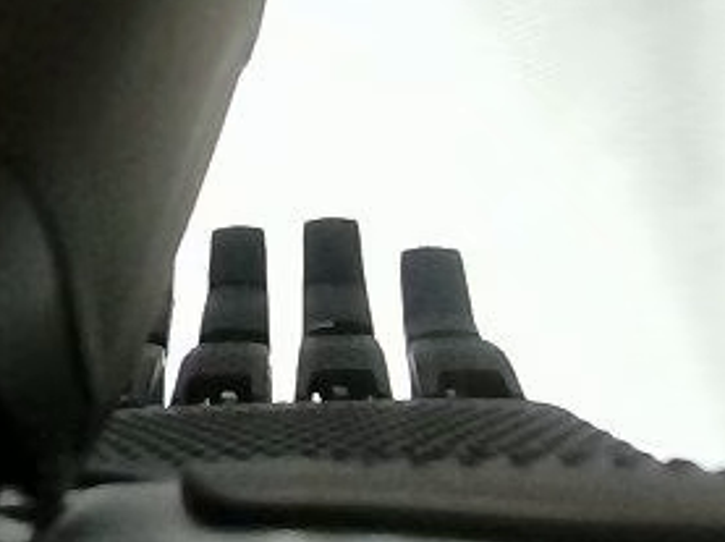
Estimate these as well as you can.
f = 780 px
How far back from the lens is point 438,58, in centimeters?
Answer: 39.7
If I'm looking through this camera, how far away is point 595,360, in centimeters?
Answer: 44.9
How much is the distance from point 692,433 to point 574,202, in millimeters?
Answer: 136
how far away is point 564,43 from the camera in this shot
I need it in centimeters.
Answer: 37.3
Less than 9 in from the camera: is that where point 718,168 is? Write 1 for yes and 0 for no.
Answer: 0
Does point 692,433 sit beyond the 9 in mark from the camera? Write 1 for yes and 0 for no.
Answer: 1
